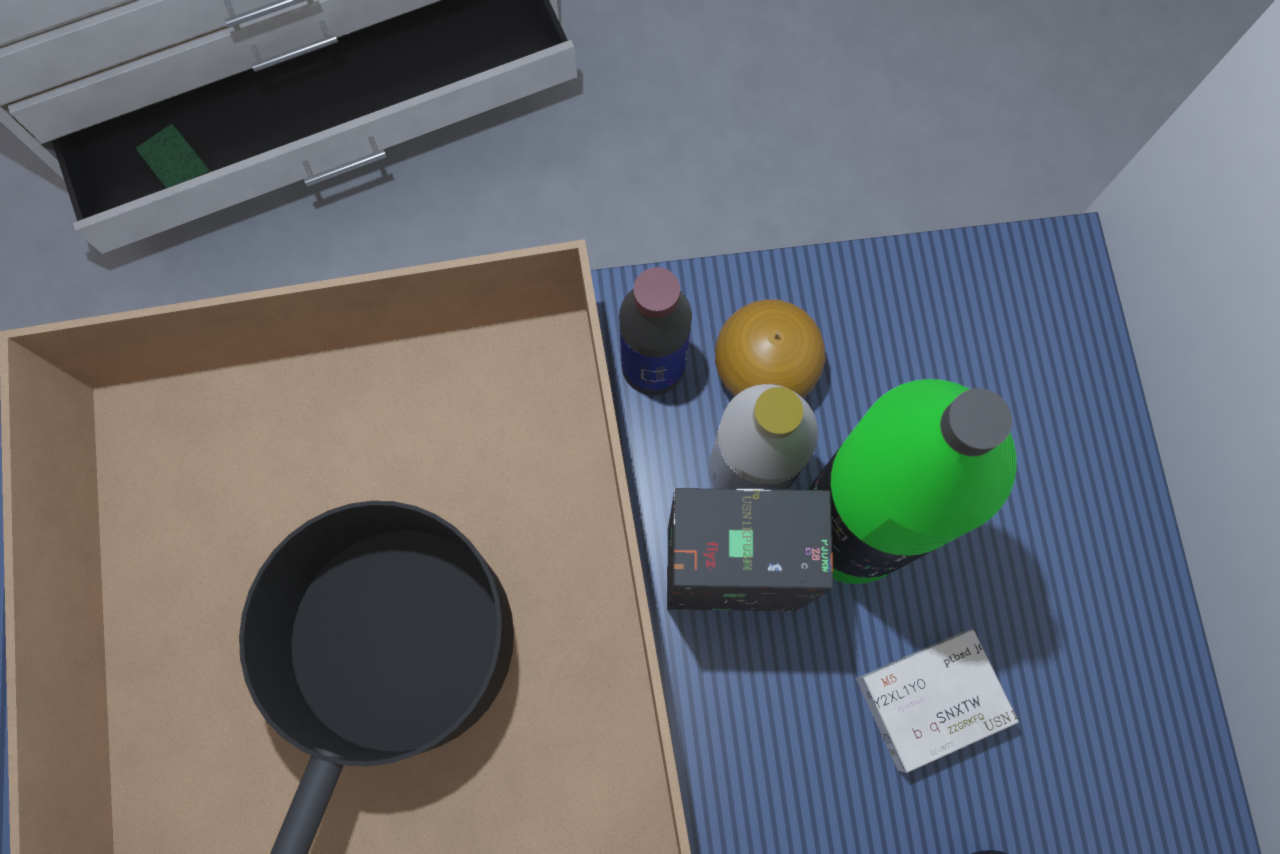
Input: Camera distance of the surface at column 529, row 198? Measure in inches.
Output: 64.4
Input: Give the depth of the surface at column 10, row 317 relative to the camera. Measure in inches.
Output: 62.4
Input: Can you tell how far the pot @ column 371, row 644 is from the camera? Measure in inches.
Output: 30.7
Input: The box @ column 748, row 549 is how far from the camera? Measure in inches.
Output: 25.4
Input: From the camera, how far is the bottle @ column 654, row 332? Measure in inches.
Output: 28.1
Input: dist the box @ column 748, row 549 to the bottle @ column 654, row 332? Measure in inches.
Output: 6.4
